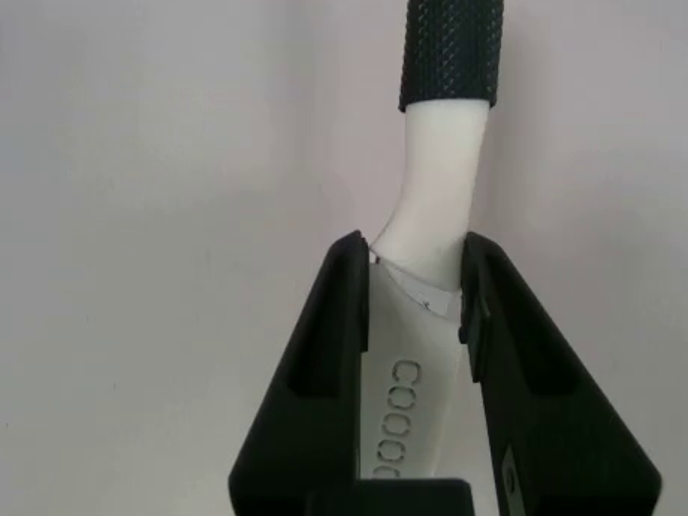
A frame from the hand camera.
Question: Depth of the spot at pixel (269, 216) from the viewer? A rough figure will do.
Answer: 18 centimetres

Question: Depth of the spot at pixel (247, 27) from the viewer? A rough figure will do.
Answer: 19 centimetres

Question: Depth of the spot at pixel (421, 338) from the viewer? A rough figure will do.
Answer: 12 centimetres

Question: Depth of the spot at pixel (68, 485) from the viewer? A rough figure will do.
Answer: 17 centimetres

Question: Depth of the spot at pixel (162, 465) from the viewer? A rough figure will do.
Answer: 17 centimetres

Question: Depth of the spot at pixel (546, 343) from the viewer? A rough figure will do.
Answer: 9 centimetres

